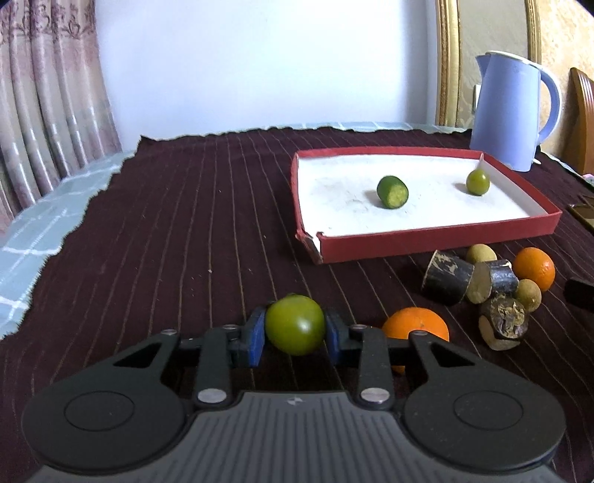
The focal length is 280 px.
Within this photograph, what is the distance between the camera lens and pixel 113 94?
0.83 m

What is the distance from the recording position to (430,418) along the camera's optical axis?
0.158ft

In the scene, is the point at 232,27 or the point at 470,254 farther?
the point at 232,27

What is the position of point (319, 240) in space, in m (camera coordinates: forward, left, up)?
(0.210, -0.019, 0.005)

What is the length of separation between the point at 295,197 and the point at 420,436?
235mm

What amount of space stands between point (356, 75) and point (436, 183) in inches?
25.05

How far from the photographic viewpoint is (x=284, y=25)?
2.241 ft

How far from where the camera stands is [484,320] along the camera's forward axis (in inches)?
6.10

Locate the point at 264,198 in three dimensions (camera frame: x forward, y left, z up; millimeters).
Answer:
(336, 37, 59)

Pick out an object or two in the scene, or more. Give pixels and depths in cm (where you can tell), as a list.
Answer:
- round green fruit (294,324): 13.0 cm
- small green fruit (477,182): 30.1 cm
- dark cloth (178,222): 30.8 cm
- red tray (438,243)
- cut green fruit (392,191): 28.5 cm
- curtain (48,97)

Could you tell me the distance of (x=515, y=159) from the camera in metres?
0.40

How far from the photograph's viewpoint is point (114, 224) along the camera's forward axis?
1.044 ft

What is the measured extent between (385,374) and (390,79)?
0.95 metres

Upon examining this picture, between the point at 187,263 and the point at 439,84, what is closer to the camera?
the point at 187,263

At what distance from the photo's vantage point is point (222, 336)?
0.10 meters

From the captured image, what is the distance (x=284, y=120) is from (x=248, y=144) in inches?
17.18

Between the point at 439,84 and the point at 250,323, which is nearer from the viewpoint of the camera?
the point at 250,323

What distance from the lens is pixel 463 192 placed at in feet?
1.05
